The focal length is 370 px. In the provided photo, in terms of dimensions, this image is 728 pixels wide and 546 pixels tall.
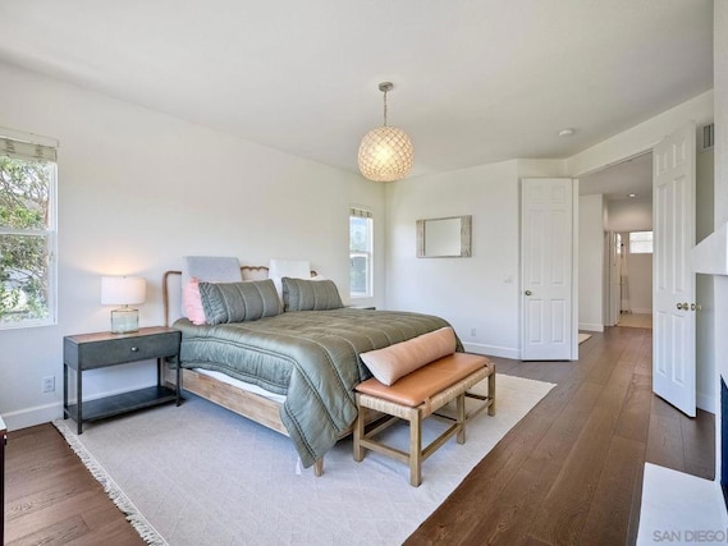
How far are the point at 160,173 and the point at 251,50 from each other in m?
1.66

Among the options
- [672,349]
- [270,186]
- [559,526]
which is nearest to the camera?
[559,526]

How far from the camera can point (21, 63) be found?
261 centimetres

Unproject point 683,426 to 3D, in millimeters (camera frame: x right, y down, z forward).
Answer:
(2400, 1155, 2857)

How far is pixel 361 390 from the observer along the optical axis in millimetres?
2247

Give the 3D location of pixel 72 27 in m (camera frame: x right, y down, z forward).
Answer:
(-1.79, -1.51, 2.21)

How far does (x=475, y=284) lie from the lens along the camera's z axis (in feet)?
17.6

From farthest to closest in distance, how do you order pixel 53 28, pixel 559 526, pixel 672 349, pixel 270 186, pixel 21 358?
pixel 270 186, pixel 672 349, pixel 21 358, pixel 53 28, pixel 559 526

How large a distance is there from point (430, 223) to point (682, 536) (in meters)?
4.66

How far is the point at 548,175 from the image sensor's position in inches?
197

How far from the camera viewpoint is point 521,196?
16.2 ft

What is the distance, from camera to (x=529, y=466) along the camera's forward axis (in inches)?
89.7

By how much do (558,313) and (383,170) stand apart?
3422 mm

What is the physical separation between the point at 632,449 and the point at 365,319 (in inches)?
81.5

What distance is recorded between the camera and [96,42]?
236 centimetres

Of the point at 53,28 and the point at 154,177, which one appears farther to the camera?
the point at 154,177

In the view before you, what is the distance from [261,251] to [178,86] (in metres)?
1.94

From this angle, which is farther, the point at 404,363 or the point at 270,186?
the point at 270,186

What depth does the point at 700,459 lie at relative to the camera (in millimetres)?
2343

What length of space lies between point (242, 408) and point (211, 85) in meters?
2.53

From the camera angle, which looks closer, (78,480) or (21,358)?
(78,480)

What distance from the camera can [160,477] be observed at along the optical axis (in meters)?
2.08

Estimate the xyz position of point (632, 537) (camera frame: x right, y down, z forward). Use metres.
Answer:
(1.19, 1.18, 1.68)
